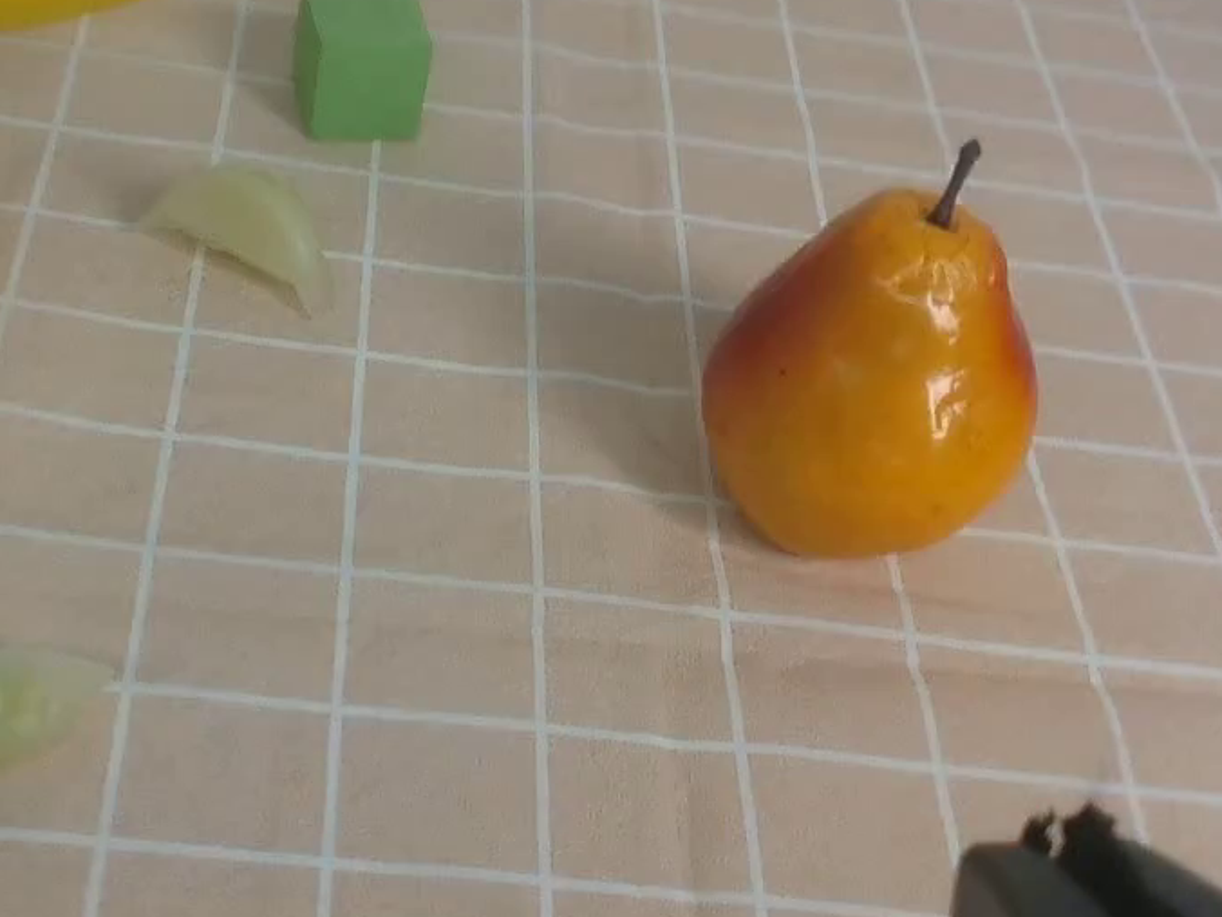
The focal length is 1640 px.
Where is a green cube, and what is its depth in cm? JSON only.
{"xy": [366, 46], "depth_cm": 48.7}
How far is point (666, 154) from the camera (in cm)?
52.5
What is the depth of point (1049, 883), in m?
0.101
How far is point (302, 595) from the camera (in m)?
0.396
